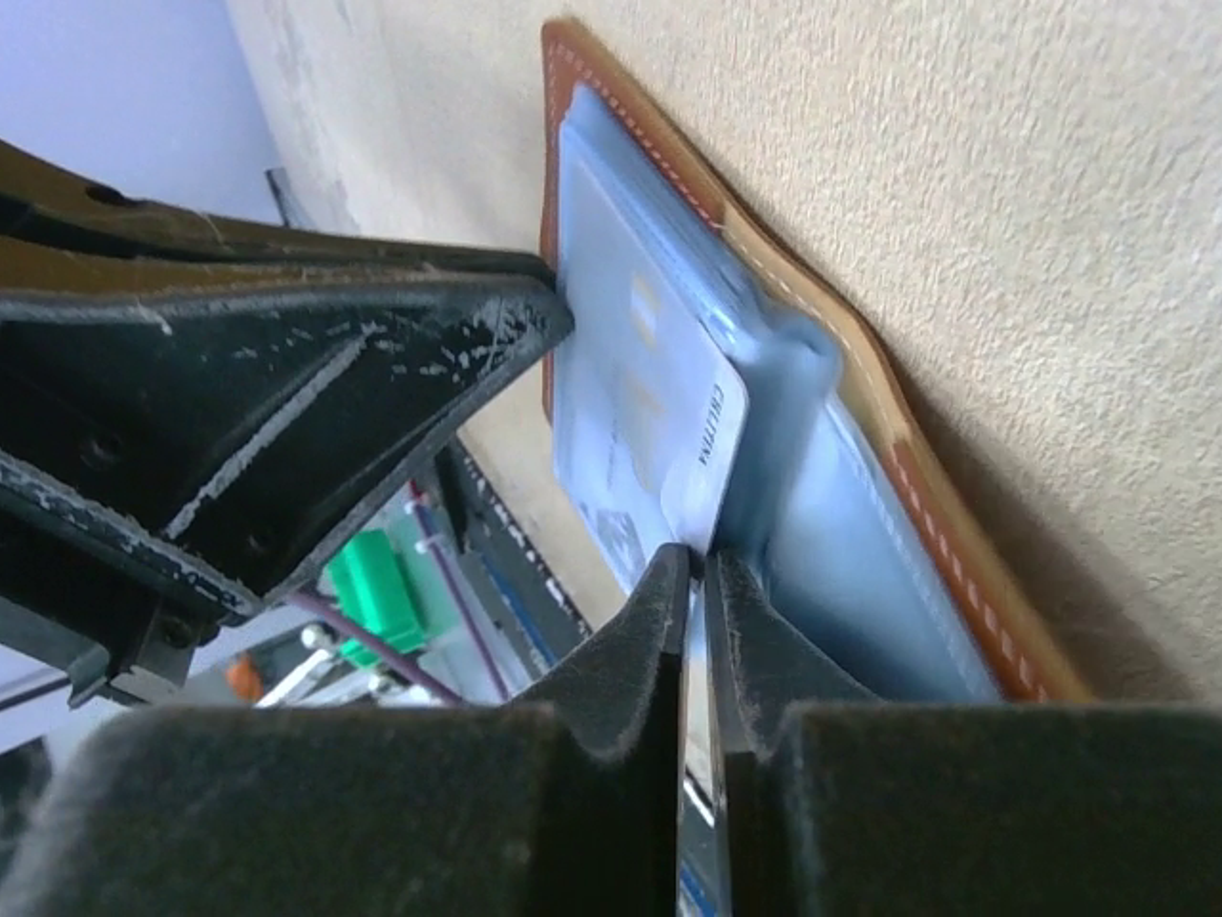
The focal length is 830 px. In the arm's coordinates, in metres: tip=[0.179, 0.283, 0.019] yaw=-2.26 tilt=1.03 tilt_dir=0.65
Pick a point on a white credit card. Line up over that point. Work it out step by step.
White credit card: at (648, 392)
Spot straight below the gripper: (750, 533)
Gap right in the image ≈ -0.011 m
Gap up in the image ≈ 0.031 m
Image right, in the arm's axes = (cos(yaw), sin(yaw)) = (cos(-2.26), sin(-2.26)) = (-0.636, -0.772)
Image up, in the arm's axes = (-sin(yaw), cos(yaw)) = (0.772, -0.636)
Move = gap right · image right + gap up · image up = -0.011 · (-0.636, -0.772) + 0.031 · (0.772, -0.636) = (0.031, -0.011) m
Target = tip + move = (0.179, 0.283) + (0.031, -0.011) = (0.210, 0.272) m
Distance to move = √(0.031² + (-0.011)²) = 0.033 m
Lined up before moving (within 0.02 m)? 0.033 ≥ 0.02, so no
